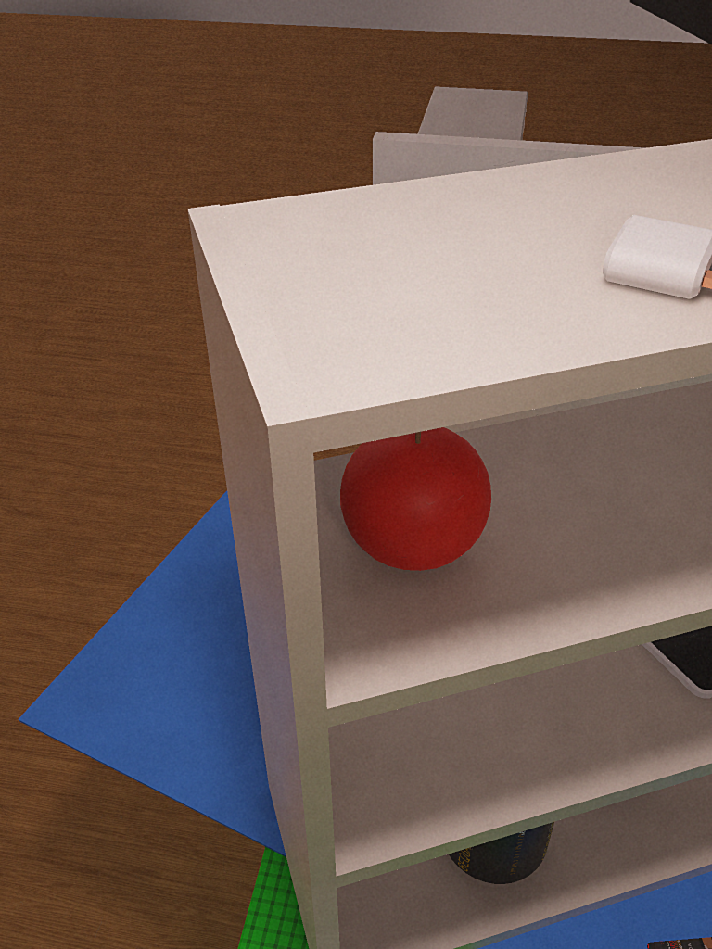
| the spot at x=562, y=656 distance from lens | 0.429 m |
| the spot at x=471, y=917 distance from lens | 0.647 m |
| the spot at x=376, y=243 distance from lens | 0.383 m |
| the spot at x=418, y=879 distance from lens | 0.668 m |
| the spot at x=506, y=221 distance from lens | 0.397 m |
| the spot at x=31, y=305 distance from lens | 2.552 m |
